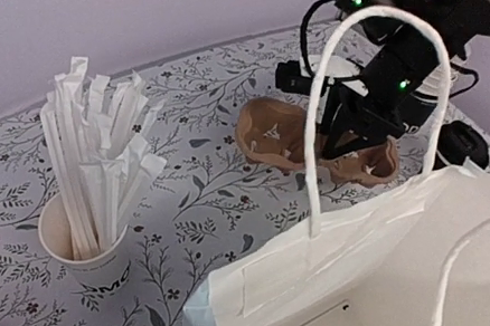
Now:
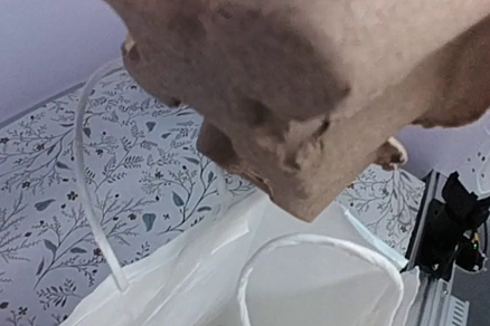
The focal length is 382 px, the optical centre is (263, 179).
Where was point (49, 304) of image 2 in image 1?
[185, 238]
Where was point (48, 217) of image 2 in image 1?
[201, 155]
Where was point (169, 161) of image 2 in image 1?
hidden
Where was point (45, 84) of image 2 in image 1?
[215, 29]
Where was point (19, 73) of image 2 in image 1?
[192, 13]
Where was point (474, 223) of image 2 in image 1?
out of view
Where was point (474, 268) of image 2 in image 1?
out of view
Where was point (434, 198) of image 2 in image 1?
out of view
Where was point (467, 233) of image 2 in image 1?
out of view
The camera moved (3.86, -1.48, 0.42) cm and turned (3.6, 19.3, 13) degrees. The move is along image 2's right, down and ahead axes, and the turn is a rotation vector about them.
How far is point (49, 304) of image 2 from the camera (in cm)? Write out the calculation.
In image 1: (185, 238)
Lens distortion: too large to triangulate
Estimated depth ≈ 39.0 cm
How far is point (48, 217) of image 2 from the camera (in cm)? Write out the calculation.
In image 1: (201, 155)
Lens distortion: too large to triangulate
Estimated depth ≈ 47.8 cm
